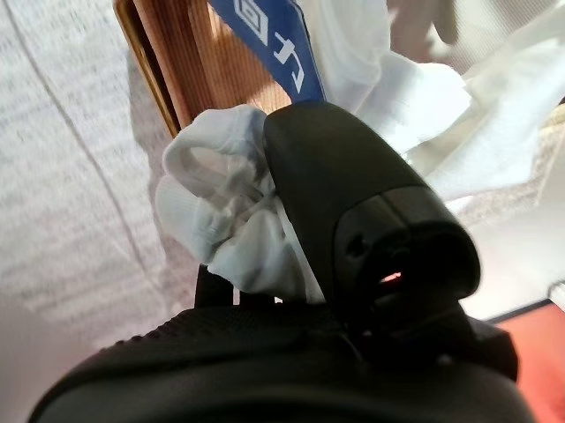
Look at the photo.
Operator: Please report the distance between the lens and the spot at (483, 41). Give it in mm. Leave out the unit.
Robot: 363
